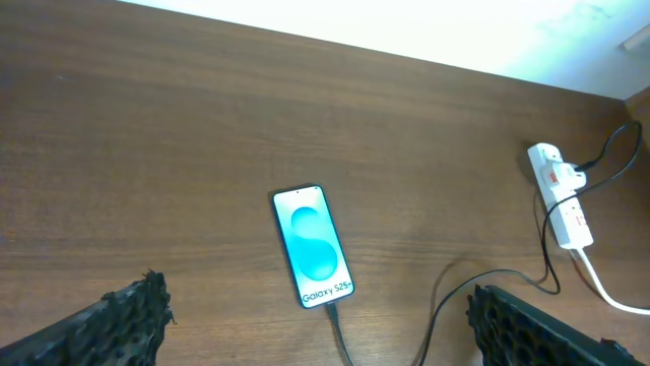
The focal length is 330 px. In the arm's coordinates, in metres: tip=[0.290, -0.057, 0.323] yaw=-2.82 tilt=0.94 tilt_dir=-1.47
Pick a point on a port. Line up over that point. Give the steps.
Port: pixel (330, 307)
Where the gripper would land: (240, 332)
Offset right in the picture ~ 0.111 m
Offset up in the picture ~ 0.033 m
Picture right, in the arm's axes = (cos(yaw), sin(yaw)) = (cos(-2.82), sin(-2.82)) = (-0.949, -0.316)
Picture up, in the arm's axes = (-sin(yaw), cos(yaw)) = (0.316, -0.949)
Move = offset right * picture right + offset up * picture up = 0.111 * (-0.949, -0.316) + 0.033 * (0.316, -0.949) = (-0.095, -0.066) m
Target = tip + move = (0.290, -0.057) + (-0.095, -0.066) = (0.195, -0.123) m
Distance to move = sqrt((-0.095)**2 + (-0.066)**2) = 0.116 m
Lined up already (within 0.02 m)? 0.116 >= 0.02, so no
